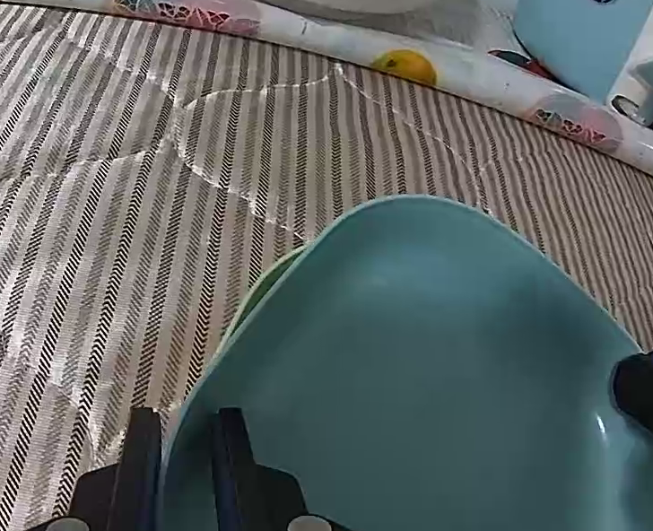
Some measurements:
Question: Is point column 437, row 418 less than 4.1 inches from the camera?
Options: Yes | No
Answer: No

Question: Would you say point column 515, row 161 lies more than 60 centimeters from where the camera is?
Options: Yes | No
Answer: No

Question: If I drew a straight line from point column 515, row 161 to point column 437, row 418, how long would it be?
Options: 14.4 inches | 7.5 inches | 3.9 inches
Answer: 7.5 inches

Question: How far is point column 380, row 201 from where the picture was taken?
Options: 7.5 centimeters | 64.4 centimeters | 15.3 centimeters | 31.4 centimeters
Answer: 15.3 centimeters

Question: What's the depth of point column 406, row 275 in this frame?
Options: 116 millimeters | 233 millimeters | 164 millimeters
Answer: 164 millimeters

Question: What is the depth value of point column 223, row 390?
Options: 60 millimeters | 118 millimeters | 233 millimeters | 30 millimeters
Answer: 118 millimeters

